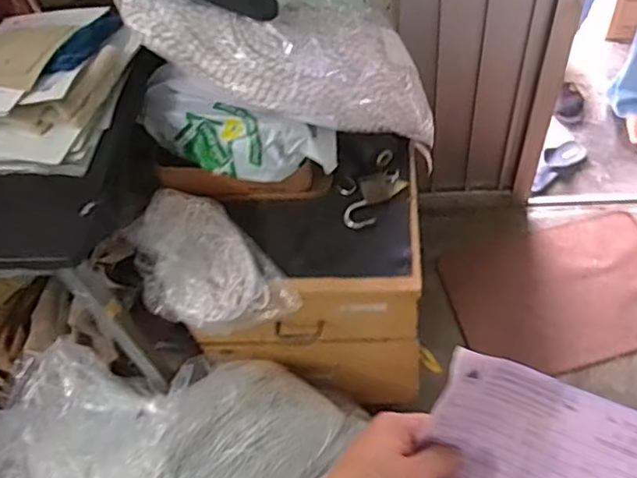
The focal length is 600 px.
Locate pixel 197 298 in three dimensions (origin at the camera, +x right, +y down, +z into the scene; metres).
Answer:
(-0.176, 0.086, 0.896)

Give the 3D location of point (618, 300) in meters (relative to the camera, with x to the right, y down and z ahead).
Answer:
(0.721, 0.148, 1.392)

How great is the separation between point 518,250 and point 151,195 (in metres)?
0.939

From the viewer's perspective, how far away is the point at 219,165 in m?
0.955

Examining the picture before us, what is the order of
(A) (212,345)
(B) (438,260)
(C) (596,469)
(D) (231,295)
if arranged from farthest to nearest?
(B) (438,260)
(A) (212,345)
(D) (231,295)
(C) (596,469)

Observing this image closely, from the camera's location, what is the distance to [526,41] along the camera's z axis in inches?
46.14

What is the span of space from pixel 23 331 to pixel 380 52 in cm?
83.1

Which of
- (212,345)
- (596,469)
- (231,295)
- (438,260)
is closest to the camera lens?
(596,469)

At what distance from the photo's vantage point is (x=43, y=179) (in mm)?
919

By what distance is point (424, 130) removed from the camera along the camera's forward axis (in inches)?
40.37

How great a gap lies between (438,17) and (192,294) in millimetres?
711

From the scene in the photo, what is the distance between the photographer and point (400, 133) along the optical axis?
1002mm

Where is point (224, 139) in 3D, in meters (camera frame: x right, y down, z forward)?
(-0.145, -0.155, 0.933)

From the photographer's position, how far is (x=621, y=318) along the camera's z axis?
54.07 inches

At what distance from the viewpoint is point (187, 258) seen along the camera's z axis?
3.007 ft

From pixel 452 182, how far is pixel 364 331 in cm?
68.0

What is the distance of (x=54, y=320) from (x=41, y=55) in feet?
1.587

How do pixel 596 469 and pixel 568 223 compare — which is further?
pixel 568 223

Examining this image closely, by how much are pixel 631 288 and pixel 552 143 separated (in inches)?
19.07

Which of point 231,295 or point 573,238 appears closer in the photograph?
point 231,295

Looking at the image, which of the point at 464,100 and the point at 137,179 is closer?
the point at 137,179

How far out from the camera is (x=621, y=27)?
1.847 meters

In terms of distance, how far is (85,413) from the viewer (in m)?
1.060
